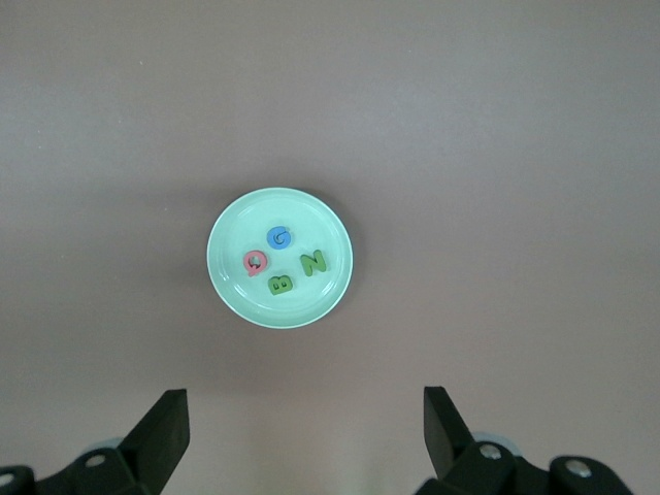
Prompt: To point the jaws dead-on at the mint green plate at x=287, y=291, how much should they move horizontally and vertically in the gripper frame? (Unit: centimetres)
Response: 5.0 to the left, 4.8 down

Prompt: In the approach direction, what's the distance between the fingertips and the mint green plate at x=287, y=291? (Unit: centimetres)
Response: 40.9

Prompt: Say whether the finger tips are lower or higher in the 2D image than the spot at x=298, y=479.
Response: higher

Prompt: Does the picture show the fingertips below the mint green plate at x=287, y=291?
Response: yes

